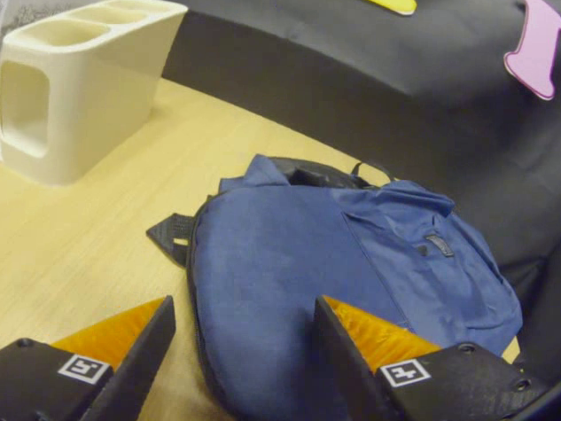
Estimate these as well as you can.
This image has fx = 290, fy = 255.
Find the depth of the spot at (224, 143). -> It's about 41.9 centimeters away.
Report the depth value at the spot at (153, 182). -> About 28.7 centimeters from the camera.
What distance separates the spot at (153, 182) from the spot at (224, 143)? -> Estimated: 16.3 centimeters.
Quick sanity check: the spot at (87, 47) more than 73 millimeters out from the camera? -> yep
